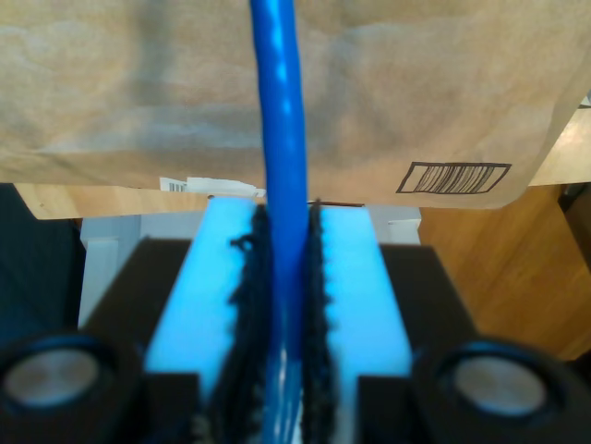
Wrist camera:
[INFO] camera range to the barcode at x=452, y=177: 39.3cm
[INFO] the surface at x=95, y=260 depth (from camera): 169.5cm
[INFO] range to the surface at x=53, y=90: 31.8cm
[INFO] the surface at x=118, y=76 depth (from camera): 32.6cm
